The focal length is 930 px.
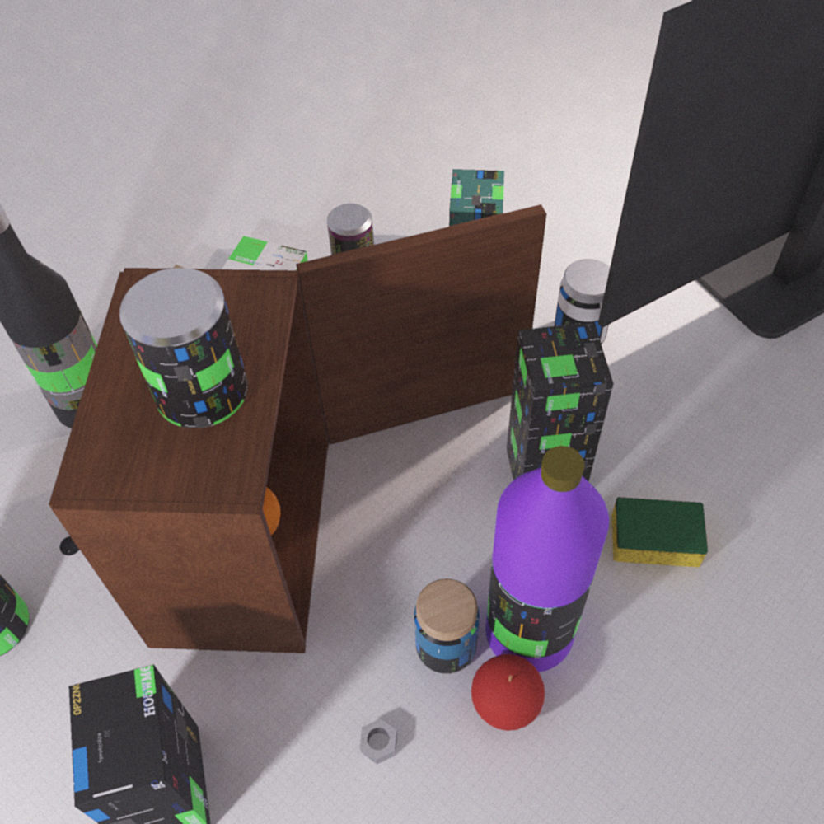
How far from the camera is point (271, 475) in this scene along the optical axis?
1027mm

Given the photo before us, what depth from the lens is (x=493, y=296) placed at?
0.935 meters

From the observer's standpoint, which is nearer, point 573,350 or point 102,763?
point 102,763

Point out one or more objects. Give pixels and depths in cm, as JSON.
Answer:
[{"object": "box", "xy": [557, 395], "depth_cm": 84.6}, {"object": "can", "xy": [185, 346], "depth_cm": 65.0}]

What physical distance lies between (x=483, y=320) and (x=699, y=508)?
29.5 cm

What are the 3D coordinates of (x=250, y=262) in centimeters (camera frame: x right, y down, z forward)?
(-20.7, -19.1, 119.1)

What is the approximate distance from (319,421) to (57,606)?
1.074 ft

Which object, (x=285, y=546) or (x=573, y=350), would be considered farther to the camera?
(x=285, y=546)

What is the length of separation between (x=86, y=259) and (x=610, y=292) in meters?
0.690

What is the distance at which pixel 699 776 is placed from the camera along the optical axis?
33.16 inches

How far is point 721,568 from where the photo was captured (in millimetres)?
959

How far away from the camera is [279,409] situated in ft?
3.257

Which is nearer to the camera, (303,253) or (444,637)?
(444,637)

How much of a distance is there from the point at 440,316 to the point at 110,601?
0.445 m

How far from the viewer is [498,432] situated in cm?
106.2

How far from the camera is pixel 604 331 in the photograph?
1.104m

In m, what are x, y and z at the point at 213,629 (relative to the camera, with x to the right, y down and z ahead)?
(-0.187, 0.205, 0.878)

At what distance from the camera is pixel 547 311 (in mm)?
1164
